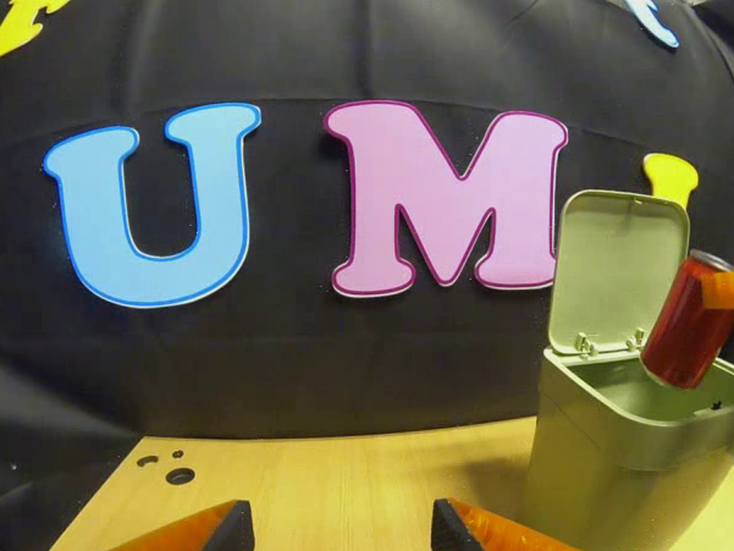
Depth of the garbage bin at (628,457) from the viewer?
0.209 m
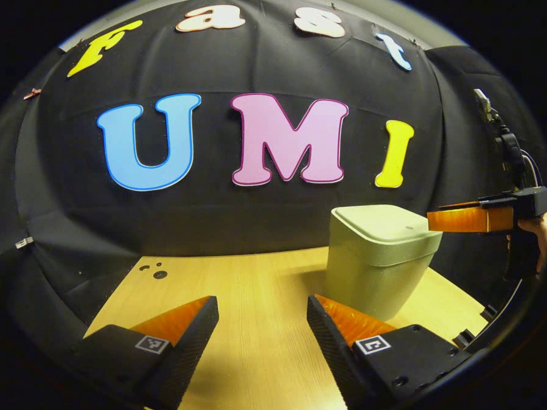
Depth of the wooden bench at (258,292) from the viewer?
0.497 m
